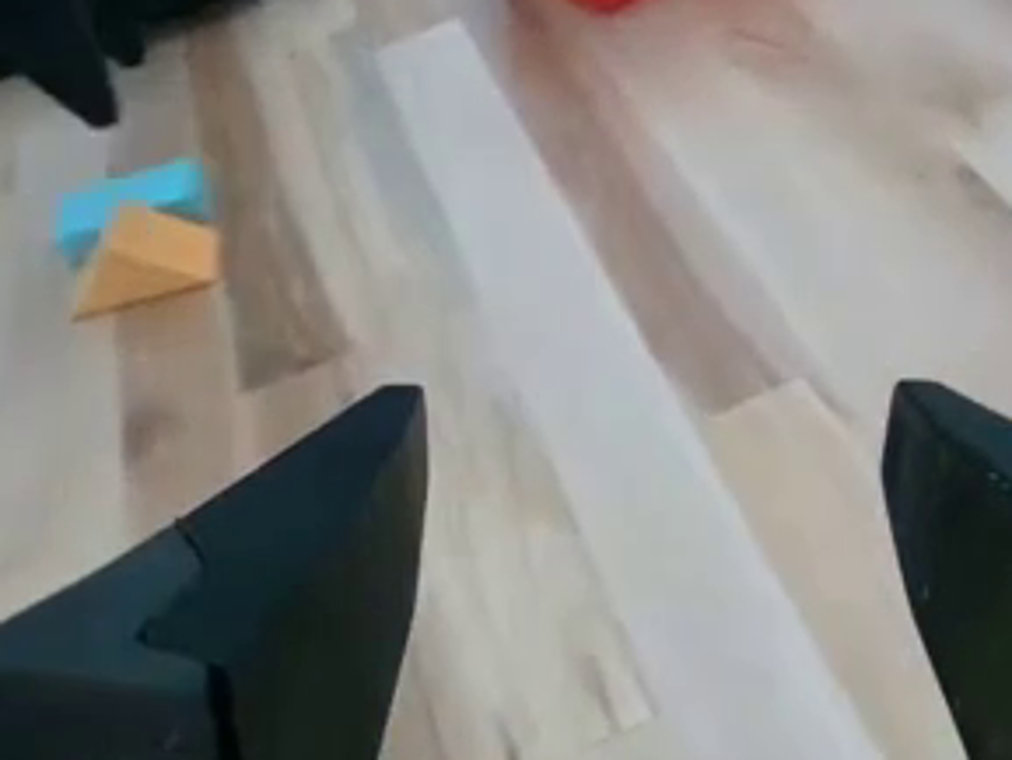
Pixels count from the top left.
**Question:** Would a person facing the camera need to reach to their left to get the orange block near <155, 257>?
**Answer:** no

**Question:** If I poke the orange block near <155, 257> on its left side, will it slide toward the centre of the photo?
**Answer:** yes

